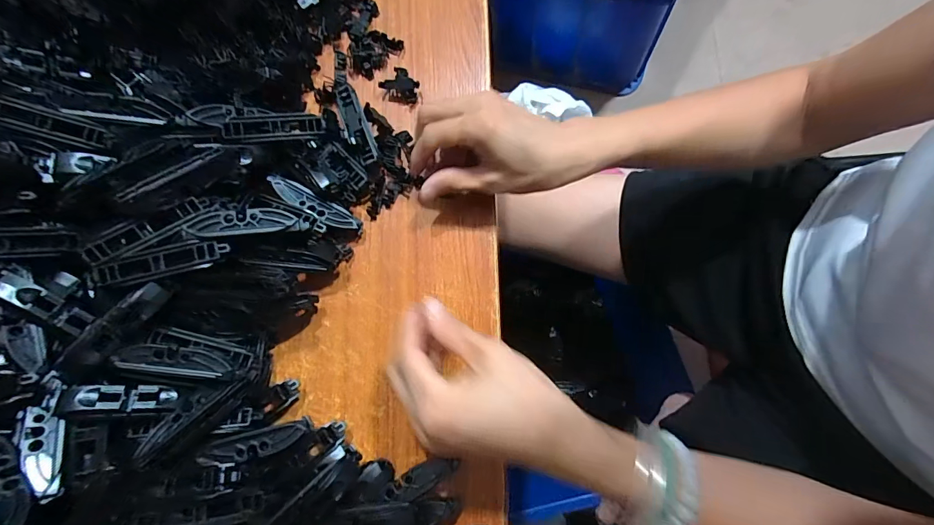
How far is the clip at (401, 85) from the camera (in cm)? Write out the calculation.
Endpoints: (390, 79), (414, 104)
True size: about 3.0 cm
Apparent size = sqrt((414 - 390)^2 + (104 - 79)^2) = 35 px
Focal length: about 410 px
Distance from the camera = focal length * true size / apparent size = 410 * 3.0 / 35 = 35.1 cm
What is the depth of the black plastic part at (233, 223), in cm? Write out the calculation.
Endpoints: (183, 227), (298, 218)
True size: about 7.9 cm
Apparent size = sqrt((298 - 183)^2 + (227 - 218)^2) = 115 px
Distance from the camera = focal length * true size / apparent size = 410 * 7.9 / 115 = 28.2 cm
